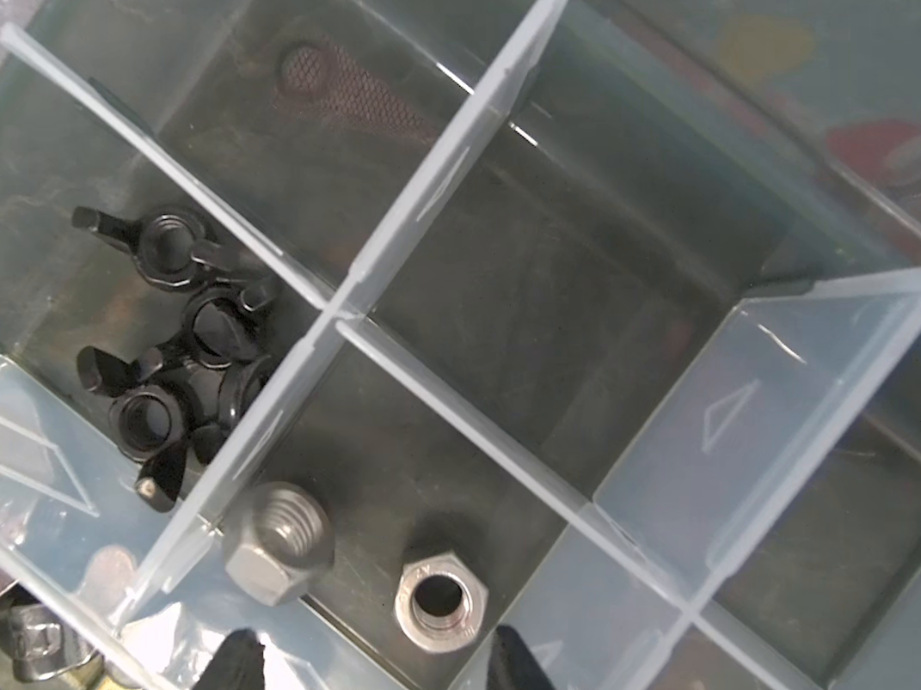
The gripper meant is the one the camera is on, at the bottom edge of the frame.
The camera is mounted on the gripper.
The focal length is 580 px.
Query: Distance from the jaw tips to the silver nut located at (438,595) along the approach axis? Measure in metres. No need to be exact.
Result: roughly 0.04m
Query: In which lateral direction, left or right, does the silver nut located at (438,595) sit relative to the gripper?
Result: right
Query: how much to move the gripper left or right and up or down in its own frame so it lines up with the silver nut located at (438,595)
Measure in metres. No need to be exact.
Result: right: 0.01m, down: 0.03m
